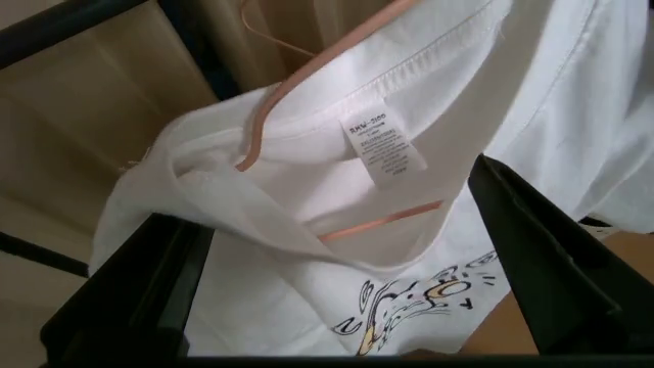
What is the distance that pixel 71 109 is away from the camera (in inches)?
18.87

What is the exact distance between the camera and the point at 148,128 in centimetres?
58.2

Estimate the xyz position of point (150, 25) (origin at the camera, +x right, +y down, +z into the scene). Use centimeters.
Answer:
(-24.2, -22.4, 46.1)

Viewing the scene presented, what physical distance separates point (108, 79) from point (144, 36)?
0.084 meters

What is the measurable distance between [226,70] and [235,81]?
29mm

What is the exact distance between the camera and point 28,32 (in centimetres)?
26.3

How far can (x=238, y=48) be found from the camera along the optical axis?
21.62 inches

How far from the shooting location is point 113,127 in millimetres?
540

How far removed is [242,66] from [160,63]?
0.132 metres

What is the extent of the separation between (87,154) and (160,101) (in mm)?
147

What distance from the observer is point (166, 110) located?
57.8cm

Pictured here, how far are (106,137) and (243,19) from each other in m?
0.296

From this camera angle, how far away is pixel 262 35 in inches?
22.28

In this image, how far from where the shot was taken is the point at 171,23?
485 millimetres

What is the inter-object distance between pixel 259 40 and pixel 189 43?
120 millimetres

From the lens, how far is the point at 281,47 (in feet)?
2.084

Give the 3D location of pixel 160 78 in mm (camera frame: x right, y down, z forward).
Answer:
(-260, -171, 528)

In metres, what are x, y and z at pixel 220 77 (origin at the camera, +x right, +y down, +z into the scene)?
(-0.184, -0.193, 0.592)
